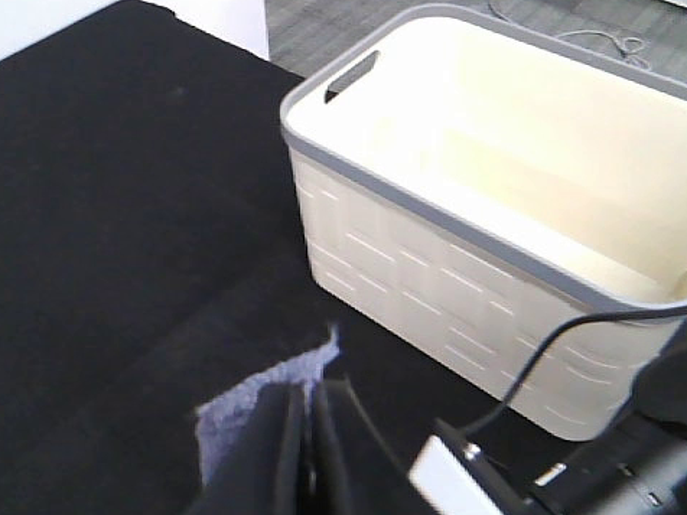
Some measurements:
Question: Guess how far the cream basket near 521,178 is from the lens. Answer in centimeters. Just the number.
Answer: 76.7

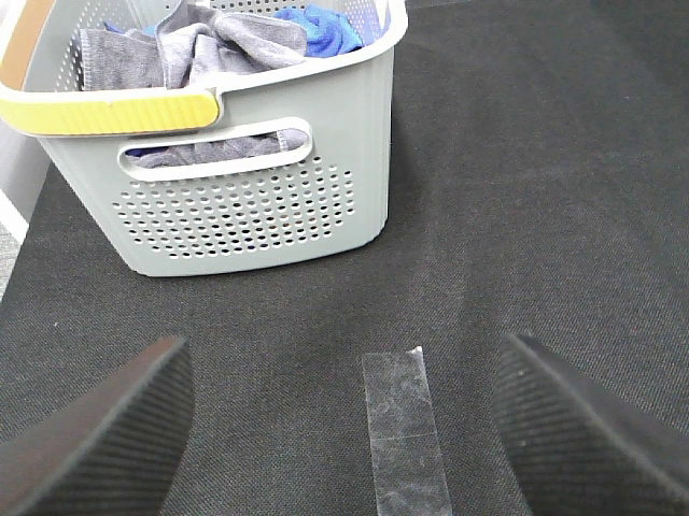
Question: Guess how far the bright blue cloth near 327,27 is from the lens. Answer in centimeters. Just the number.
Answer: 54.0

